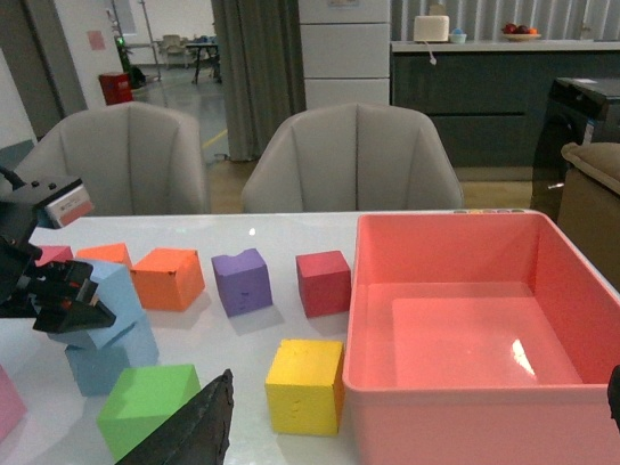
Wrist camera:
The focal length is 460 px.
- The pink bin near (479, 399) - right of the hand or not? (Y/N)
- Y
- how far forward must the claw go to be level with the pink bin near (479, 399)
In m, please.
- 0.163 m
- How far do you have to raise or lower the gripper, in its own frame, to point straight at the pink bin near (479, 399)? In m, please.
- 0.168 m down
